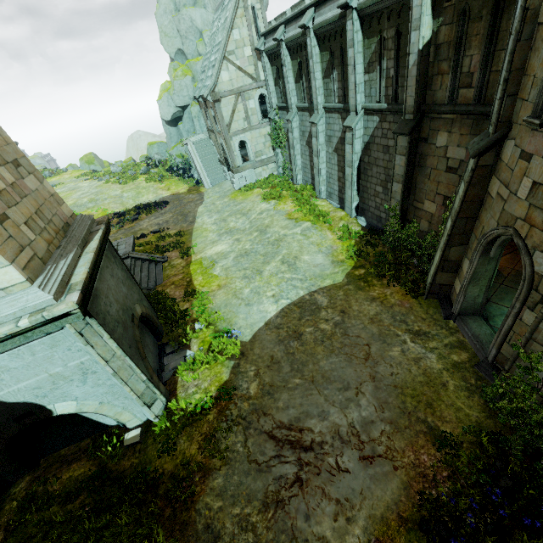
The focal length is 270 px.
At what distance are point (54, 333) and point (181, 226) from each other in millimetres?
16332

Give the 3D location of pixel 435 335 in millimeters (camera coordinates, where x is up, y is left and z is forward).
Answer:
(-2171, -5565, 9203)

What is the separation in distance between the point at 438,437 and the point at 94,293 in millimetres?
9469

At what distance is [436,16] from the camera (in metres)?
8.69

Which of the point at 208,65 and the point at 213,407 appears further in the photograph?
the point at 208,65

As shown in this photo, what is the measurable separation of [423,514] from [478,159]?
849 cm

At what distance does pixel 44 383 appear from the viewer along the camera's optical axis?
6508 mm

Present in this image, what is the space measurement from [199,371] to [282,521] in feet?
15.6

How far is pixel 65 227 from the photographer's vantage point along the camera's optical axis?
7.91 metres

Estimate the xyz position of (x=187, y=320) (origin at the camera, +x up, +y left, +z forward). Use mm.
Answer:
(-2121, 3671, 11805)

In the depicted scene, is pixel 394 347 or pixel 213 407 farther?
pixel 394 347

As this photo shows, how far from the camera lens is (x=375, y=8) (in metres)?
10.4

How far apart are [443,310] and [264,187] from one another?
16.7 m

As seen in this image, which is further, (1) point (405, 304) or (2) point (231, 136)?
(2) point (231, 136)

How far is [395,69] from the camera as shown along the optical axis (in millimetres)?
10797

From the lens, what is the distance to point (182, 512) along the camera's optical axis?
639 cm

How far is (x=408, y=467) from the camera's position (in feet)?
21.2

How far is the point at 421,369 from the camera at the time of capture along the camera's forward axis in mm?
8344

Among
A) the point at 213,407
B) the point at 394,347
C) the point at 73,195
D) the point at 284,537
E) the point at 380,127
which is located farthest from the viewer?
the point at 73,195

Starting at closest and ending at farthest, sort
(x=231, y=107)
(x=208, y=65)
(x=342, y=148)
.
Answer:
(x=342, y=148), (x=231, y=107), (x=208, y=65)

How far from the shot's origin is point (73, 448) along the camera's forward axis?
8.13 m

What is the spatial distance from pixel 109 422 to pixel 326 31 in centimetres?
1896

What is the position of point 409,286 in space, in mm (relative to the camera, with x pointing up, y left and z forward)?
(-596, -5538, 10906)
